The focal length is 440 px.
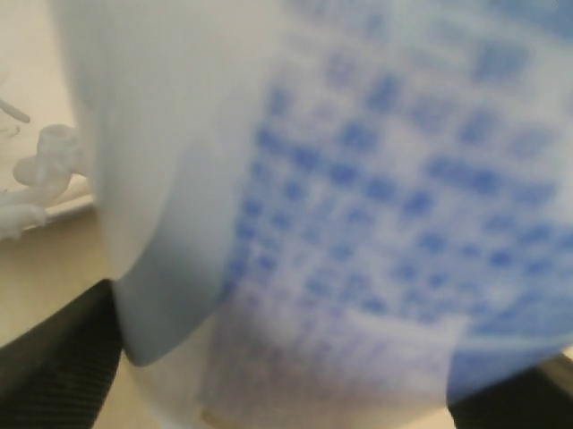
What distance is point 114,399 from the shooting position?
121 mm

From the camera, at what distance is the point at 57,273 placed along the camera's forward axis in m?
0.136

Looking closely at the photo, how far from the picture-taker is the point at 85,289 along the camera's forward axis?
0.134 metres

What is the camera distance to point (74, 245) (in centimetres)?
14.2

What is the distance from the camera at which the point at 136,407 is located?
122mm
